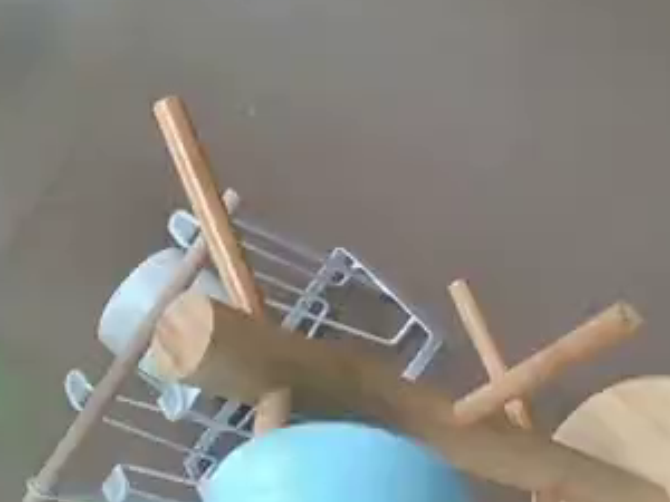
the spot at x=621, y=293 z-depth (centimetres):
52.5
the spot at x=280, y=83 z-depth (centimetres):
83.6
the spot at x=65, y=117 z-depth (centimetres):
111.6
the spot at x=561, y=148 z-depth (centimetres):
59.4
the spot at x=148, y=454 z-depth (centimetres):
76.5
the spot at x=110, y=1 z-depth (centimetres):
113.8
